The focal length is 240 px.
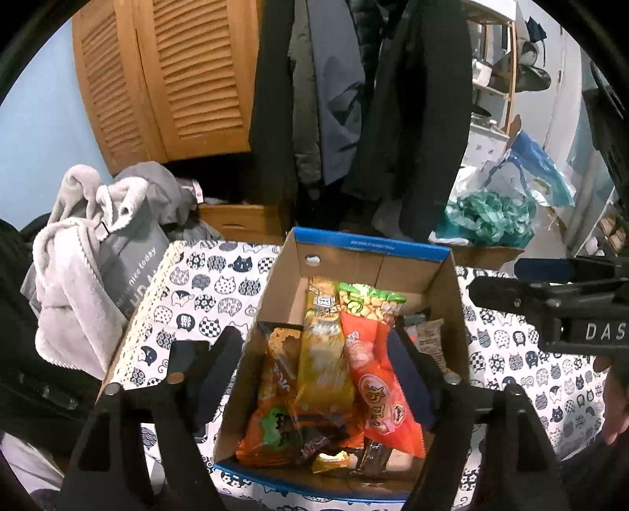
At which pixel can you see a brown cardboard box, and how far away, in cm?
(370,246), 31.7 cm

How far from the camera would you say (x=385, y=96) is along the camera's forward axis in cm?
43.7

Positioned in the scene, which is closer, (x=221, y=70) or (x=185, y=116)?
(x=221, y=70)

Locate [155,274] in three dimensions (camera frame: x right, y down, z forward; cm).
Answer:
(-31.6, 1.8, 41.1)

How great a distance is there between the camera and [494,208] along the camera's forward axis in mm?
471

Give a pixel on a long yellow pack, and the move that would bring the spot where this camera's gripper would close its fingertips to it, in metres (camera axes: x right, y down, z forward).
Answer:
(322,354), offset (0.009, 0.045, 0.074)

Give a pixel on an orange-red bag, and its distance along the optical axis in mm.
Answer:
(377, 377), 178 mm

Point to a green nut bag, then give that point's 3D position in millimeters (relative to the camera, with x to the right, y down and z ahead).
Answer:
[370,305], at (65, 45, 266)

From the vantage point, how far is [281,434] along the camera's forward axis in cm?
20.5

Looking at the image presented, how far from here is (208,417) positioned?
0.071 m

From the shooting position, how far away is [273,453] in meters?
0.193

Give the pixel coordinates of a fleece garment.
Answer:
(79, 283)

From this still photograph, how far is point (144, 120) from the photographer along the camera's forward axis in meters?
0.538

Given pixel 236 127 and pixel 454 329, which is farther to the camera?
pixel 236 127

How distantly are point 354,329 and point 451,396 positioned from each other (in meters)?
0.154

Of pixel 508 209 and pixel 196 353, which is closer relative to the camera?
pixel 196 353

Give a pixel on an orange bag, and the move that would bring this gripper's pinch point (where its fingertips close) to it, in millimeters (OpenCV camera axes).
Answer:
(275, 374), offset (-38, 78, 100)

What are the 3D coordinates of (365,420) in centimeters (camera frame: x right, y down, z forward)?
(5.0, 14.6, 19.1)

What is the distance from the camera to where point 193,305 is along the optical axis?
0.382 meters

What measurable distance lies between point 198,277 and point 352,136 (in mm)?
480

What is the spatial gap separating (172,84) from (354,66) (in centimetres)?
50.6

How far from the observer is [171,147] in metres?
0.625

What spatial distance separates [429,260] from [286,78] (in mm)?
479
